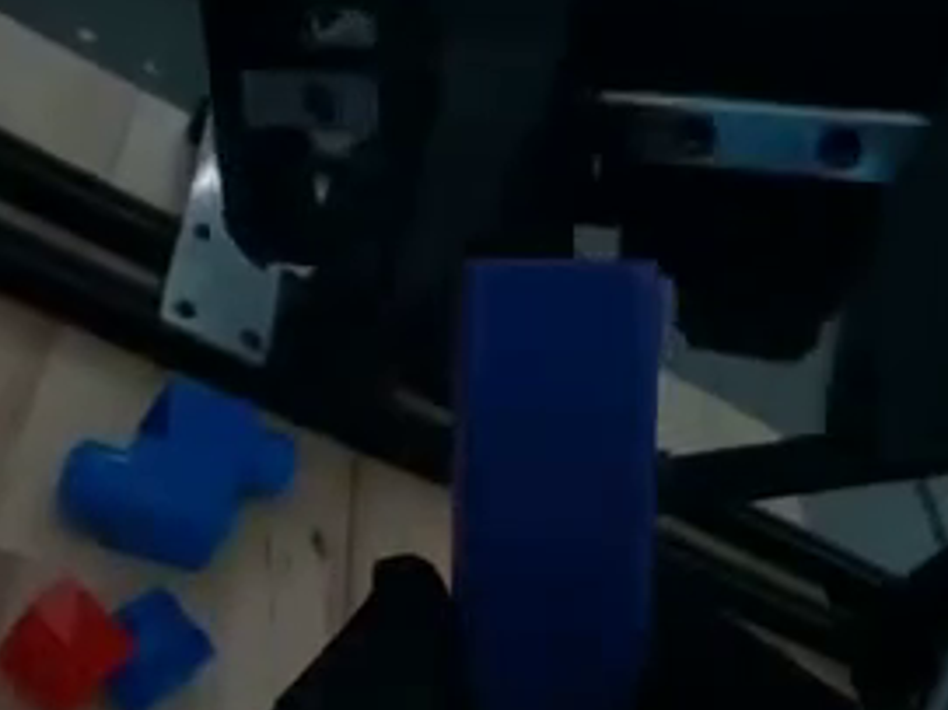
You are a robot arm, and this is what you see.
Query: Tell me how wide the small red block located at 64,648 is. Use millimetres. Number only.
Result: 32
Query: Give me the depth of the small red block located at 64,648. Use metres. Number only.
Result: 0.344
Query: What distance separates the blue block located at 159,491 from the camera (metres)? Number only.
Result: 0.400
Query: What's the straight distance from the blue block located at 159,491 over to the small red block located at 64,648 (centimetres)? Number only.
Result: 7.3
